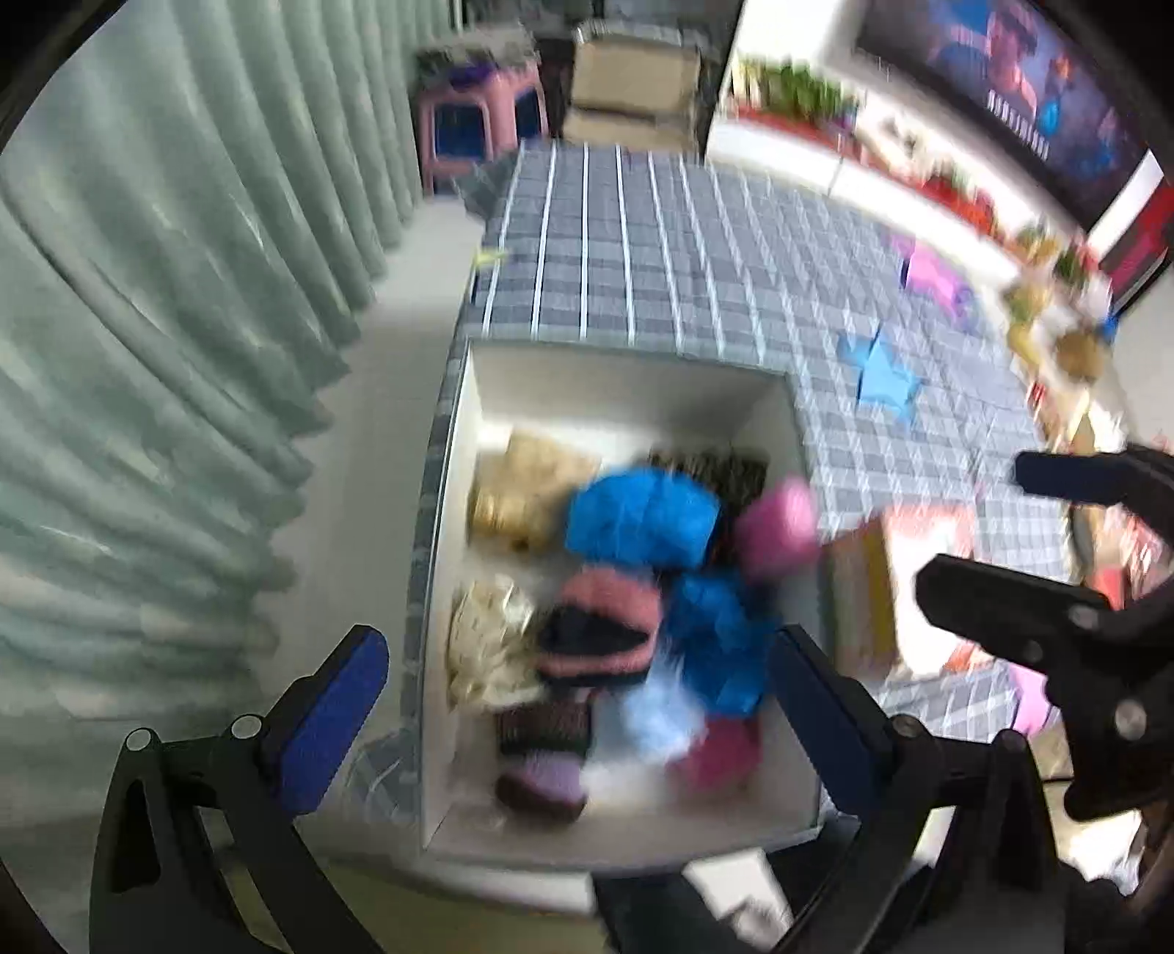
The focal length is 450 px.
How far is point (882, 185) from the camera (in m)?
1.216
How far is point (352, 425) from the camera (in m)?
0.932
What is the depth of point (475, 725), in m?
0.261
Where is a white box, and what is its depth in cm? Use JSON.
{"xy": [617, 405], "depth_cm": 31.2}
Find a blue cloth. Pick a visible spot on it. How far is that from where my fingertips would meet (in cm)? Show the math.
Where the fingertips would meet: pixel (575, 617), depth ≈ 13.1 cm
Blue cloth: pixel (633, 518), depth ≈ 23.4 cm
Ahead = object depth − fingertip depth = 23.4 − 13.1 = 10.3 cm
Right of the fingertips ≈ 3.0 cm
Down from the fingertips ≈ -2.5 cm
Distance = √(ahead² + right² + down²) = √(10.3² + 3.0² + (-2.5)²) = 11.0 cm
